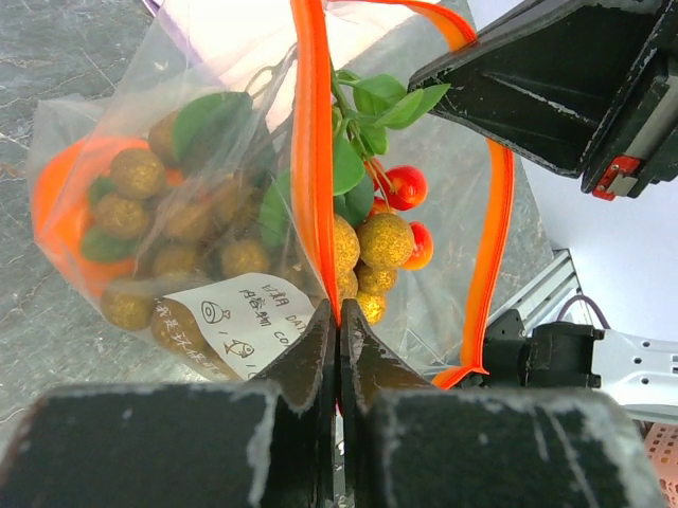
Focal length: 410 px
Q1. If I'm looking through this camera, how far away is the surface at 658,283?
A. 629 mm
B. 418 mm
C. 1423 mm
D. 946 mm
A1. A. 629 mm

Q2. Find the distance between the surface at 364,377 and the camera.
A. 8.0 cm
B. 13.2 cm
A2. A. 8.0 cm

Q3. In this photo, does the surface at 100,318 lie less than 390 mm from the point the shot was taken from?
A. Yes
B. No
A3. A. Yes

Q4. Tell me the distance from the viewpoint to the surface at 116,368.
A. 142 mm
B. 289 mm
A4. B. 289 mm

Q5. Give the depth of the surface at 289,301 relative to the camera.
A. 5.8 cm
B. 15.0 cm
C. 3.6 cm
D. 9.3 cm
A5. B. 15.0 cm

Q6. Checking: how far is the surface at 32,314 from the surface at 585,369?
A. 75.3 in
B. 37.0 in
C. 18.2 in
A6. C. 18.2 in

